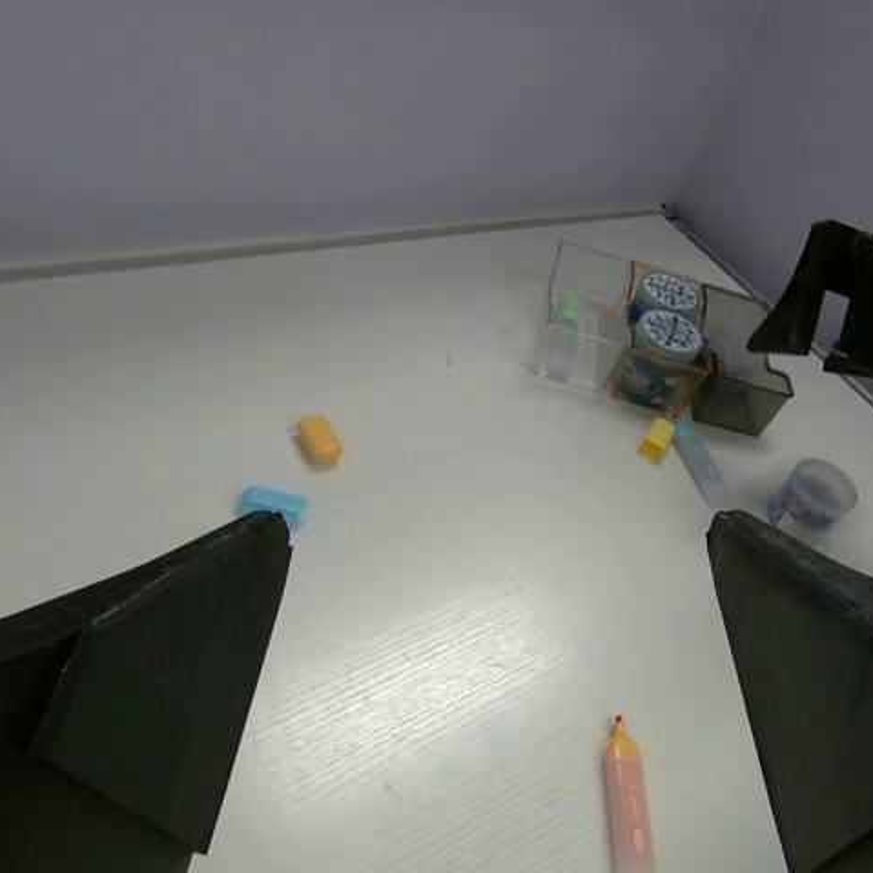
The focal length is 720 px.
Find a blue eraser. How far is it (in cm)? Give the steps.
Location: (297, 503)
Edges: (240, 498), (303, 511)
Apparent span = √((303 - 240)² + (511 - 498)²) = 64 px
Physical span ≈ 4.3 cm
Distance from the camera = focal length × physical span / apparent span = 720 × 4.3 / 64 = 48.4 cm
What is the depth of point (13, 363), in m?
0.526
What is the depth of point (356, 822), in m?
0.385
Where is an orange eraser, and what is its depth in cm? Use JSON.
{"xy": [319, 440], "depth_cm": 53.8}
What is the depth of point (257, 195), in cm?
69.3
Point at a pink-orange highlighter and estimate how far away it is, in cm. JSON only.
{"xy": [631, 831], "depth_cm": 41.1}
